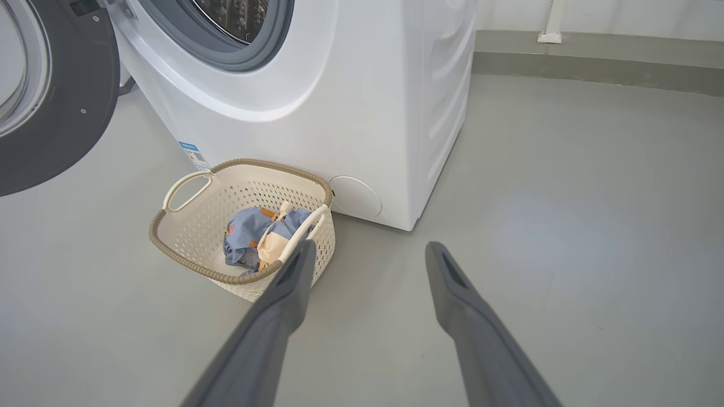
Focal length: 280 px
The image puts the grey seal @ <225, 56> at a depth of 42.4 cm.
Relative to the camera, the steel drum @ <237, 17> sits at a depth of 63.3 cm.
The z-distance from the camera to the surface at <570, 97> is 77.6 cm.
In this photo, of the surface at <172, 63> and the surface at <266, 46>, the one closer to the camera is the surface at <266, 46>.
As the crow flies, the steel drum @ <237, 17> to the surface at <78, 265> is 66.1 cm.
From the viewpoint of this photo, the surface at <96, 331> is 47.5 cm away.
The distance from the camera to the surface at <602, 345> is 34.9 cm.
From the viewpoint of this photo, the surface at <78, 265> is 59.9 cm away.
